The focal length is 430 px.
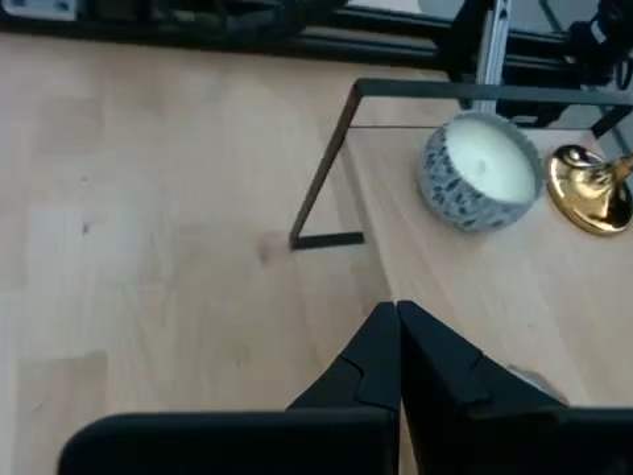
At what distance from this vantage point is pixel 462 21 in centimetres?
46.7

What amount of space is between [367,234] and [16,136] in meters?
0.298

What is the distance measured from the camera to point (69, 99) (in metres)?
0.372

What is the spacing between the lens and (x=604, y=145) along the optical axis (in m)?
0.282

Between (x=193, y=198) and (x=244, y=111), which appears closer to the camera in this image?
(x=193, y=198)

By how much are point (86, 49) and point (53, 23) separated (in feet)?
0.097

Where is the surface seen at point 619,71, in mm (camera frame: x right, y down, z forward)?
(438, -240, 581)

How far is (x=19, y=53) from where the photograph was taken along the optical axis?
1.247 feet

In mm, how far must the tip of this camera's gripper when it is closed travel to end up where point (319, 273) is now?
250

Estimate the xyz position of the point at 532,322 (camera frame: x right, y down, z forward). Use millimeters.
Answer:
(111, 44, 210)

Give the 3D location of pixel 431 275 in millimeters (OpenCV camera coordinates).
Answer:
(57, 19, 207)

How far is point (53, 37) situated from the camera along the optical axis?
0.395m

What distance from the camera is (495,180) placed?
0.201m

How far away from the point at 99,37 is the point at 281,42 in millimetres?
168

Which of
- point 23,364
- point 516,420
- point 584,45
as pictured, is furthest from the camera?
point 584,45

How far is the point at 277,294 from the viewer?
0.341 m

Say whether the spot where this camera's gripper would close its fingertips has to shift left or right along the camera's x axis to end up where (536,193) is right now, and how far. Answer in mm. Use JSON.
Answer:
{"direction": "right", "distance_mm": 90}

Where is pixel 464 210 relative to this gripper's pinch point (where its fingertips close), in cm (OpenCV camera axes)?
(5.3, -3.3, 9.3)

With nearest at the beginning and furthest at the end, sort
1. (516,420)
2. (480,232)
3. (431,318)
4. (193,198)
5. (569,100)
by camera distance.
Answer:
(516,420) < (431,318) < (480,232) < (569,100) < (193,198)

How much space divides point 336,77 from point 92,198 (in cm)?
27.2

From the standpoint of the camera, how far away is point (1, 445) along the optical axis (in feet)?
0.856

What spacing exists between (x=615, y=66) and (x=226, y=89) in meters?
0.541

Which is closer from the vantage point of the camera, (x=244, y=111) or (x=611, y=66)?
(x=244, y=111)

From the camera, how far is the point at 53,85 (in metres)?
0.375

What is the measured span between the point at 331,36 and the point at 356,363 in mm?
466

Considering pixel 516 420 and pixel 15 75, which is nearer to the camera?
pixel 516 420

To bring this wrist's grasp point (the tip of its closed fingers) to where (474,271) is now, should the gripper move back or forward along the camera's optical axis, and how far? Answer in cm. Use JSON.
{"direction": "forward", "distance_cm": 10.6}
